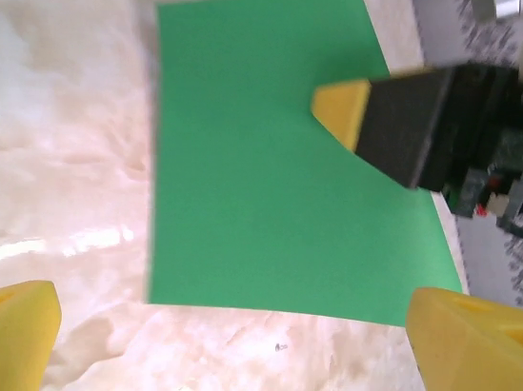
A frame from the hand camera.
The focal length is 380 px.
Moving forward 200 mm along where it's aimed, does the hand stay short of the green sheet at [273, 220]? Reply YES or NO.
NO.

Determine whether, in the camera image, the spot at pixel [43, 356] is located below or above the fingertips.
Below.

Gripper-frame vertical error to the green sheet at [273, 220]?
Down 56 mm.

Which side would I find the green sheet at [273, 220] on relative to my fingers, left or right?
right

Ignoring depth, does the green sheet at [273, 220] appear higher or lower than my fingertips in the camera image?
Higher.

